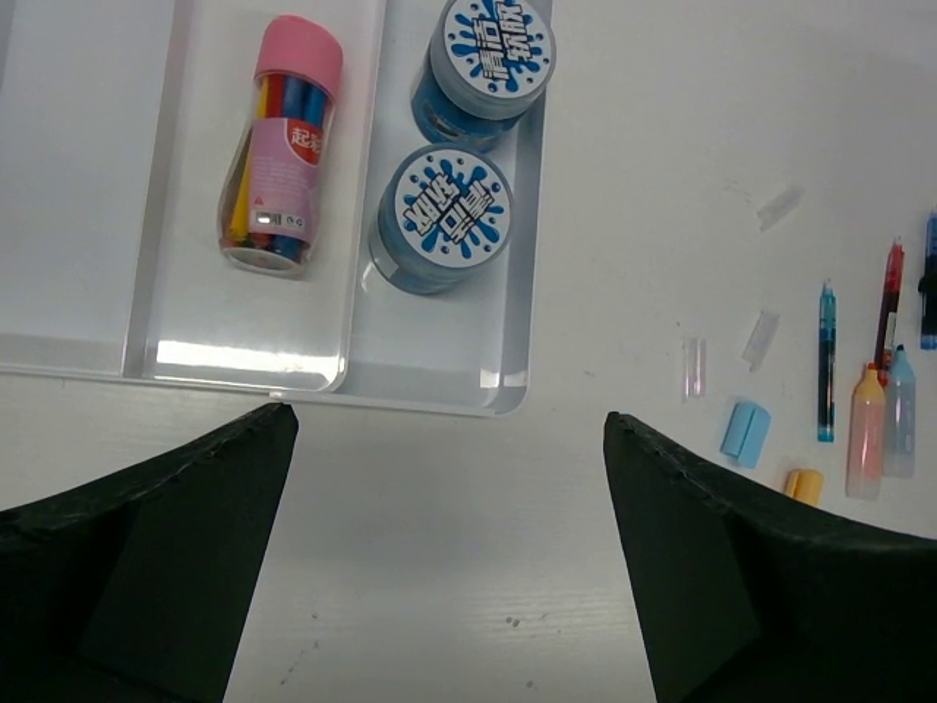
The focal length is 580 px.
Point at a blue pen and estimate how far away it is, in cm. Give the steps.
Pixel: (827, 300)
Opposite edges: (825, 441), (828, 280)
Size in pixels = √((828 - 825)² + (441 - 280)²) = 161 px
Real size ≈ 12.2 cm
Distance from the camera = focal length · real size / size in pixels = 580 · 12.2 / 161 = 44.0 cm
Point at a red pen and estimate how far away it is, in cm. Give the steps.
Pixel: (896, 257)
Opposite edges: (881, 381), (897, 240)
Size in pixels = √((897 - 881)² + (381 - 240)²) = 142 px
Real size ≈ 11.7 cm
Distance from the camera = focal length · real size / size in pixels = 580 · 11.7 / 142 = 47.8 cm
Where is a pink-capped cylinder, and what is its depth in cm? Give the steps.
Pixel: (271, 204)
Opposite edges: (242, 139), (322, 151)
Size in pixels = √((322 - 242)² + (151 - 139)²) = 81 px
Real size ≈ 3.9 cm
Distance from the camera = focal length · real size / size in pixels = 580 · 3.9 / 81 = 27.9 cm
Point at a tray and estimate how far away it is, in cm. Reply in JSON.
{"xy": [119, 286], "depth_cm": 29.4}
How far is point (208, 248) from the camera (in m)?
0.31
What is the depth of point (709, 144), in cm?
41.3
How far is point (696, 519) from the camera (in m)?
0.09
